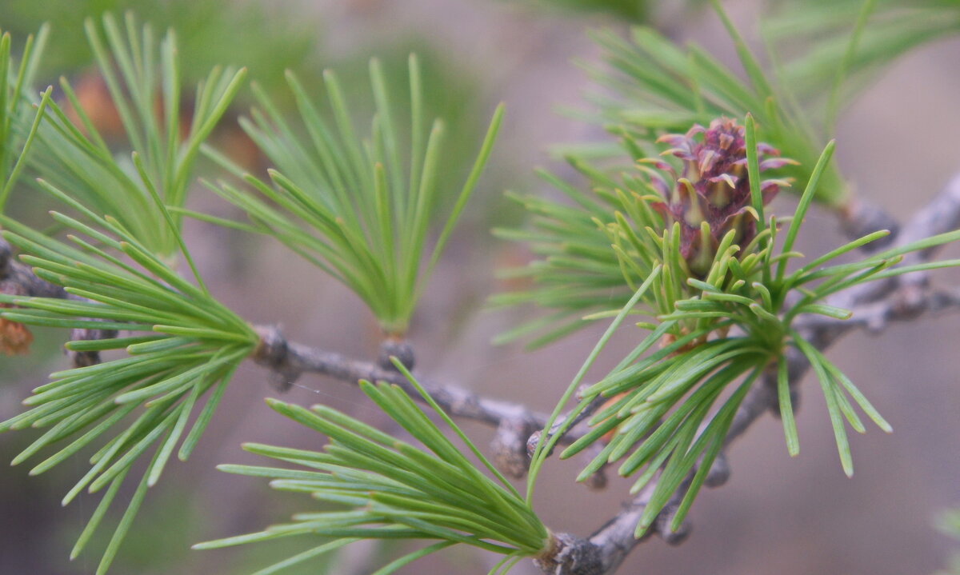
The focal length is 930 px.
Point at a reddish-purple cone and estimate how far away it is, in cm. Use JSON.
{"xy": [710, 189], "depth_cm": 7.1}
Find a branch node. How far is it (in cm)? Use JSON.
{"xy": [275, 357], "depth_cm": 7.9}
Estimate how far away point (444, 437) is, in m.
0.065
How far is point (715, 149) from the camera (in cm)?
7.1
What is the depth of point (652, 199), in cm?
7.3
